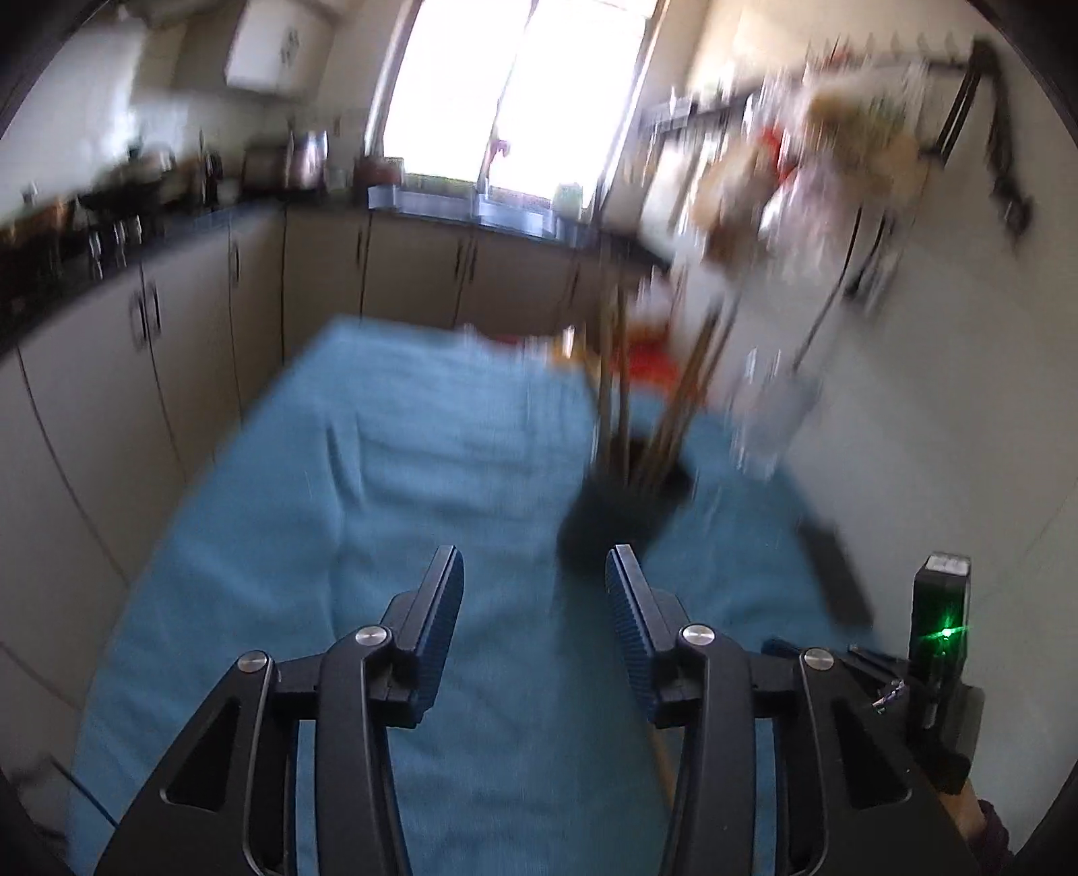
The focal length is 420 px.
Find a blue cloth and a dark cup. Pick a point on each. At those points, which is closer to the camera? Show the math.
Blue cloth: pixel (398, 442), depth ≈ 38.3 cm
Dark cup: pixel (608, 515), depth ≈ 27.9 cm
Compare the depths: 27.9 < 38.3
Closer: dark cup
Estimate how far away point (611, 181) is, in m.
1.577
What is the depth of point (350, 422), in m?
0.385
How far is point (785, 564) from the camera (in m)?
0.396
